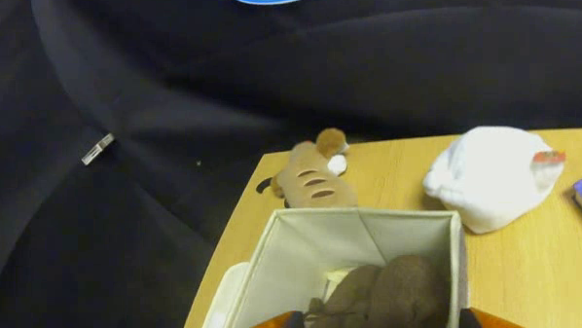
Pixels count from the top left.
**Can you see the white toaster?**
no

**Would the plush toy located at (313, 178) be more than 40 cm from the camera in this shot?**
yes

